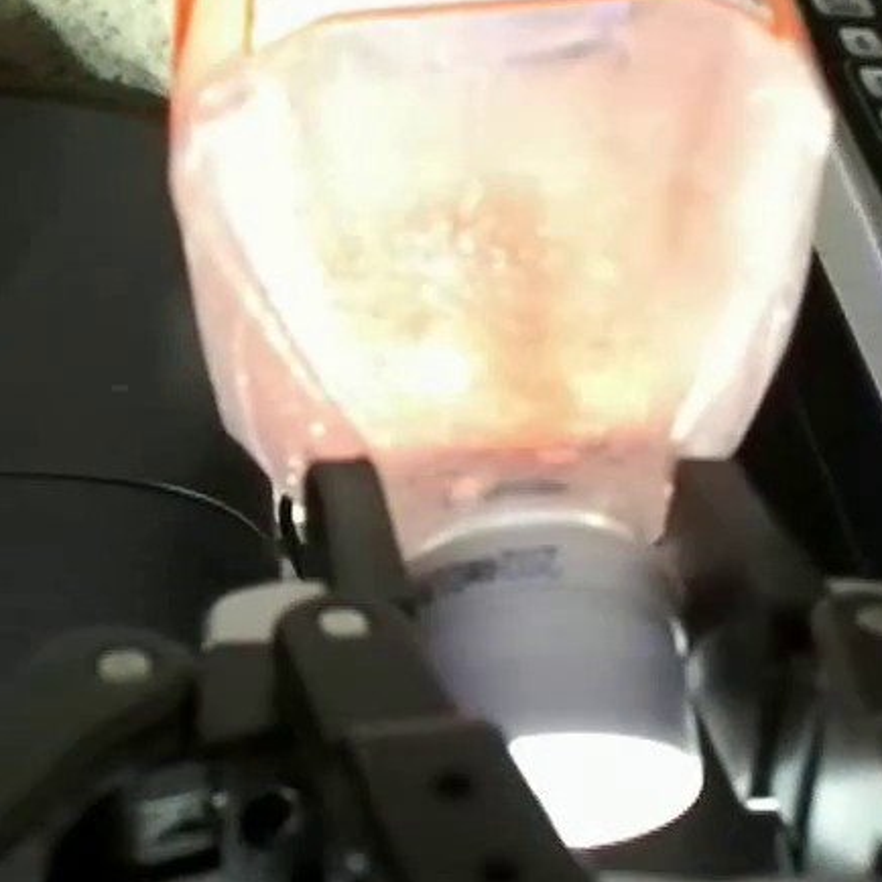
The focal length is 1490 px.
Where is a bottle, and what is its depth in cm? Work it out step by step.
Location: (496, 102)
Edges: (187, 265), (805, 265)
Apparent size = 805 - 187 = 618 px
True size ≈ 7.2 cm
Depth = focal length · true size / apparent size = 1490 · 7.2 / 618 = 17.4 cm
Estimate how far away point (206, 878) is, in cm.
11.9
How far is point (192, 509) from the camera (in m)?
0.403
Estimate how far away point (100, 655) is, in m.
0.119
